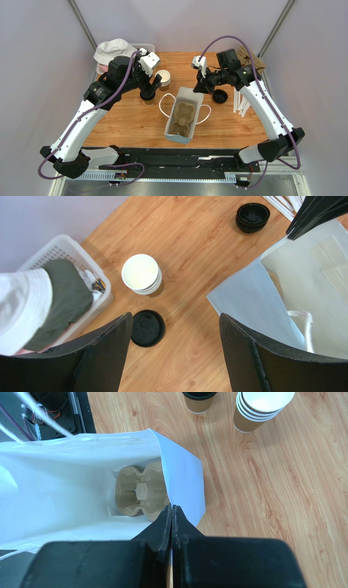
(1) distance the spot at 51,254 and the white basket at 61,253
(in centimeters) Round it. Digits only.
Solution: 3
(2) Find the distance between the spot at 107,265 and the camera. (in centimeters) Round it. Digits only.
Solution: 58
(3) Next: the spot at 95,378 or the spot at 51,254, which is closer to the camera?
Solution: spot at 95,378
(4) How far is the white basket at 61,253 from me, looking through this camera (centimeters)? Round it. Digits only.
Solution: 54
